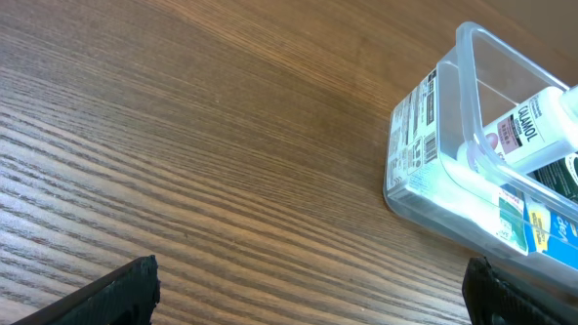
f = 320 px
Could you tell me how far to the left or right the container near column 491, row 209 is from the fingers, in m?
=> Around 0.137 m to the right.
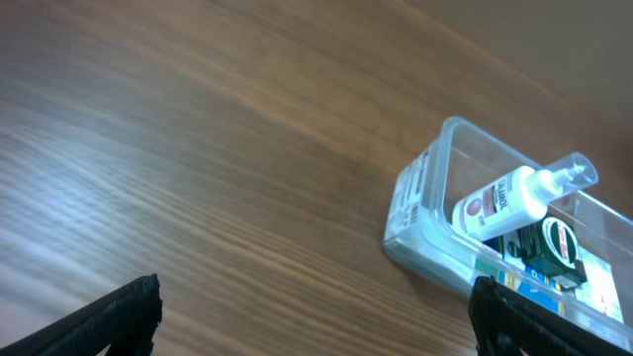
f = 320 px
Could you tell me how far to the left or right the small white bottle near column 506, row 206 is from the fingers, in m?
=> Around 0.179 m to the right.
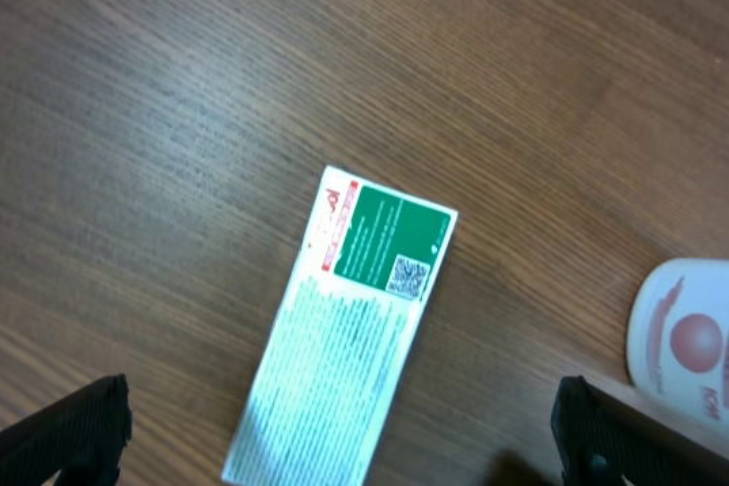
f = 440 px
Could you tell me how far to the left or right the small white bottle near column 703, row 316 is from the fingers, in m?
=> Around 0.129 m to the right.
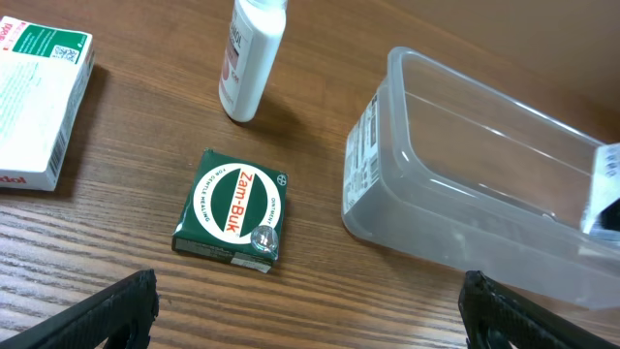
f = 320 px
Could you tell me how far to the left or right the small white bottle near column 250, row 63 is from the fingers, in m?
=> Around 0.042 m to the left.
